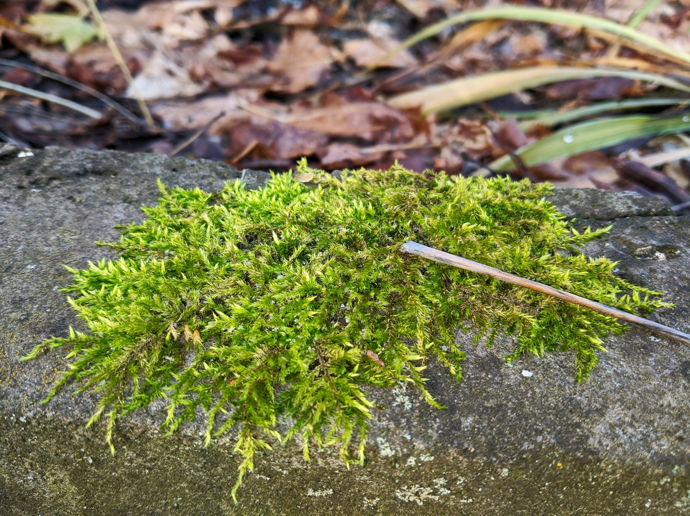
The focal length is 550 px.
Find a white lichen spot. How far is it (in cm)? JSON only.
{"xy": [415, 494], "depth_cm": 13.3}
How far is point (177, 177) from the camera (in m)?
0.190
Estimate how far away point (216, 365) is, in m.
0.127
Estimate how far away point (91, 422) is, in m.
0.127
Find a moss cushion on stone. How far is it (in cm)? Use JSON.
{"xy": [326, 301], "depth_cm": 13.2}
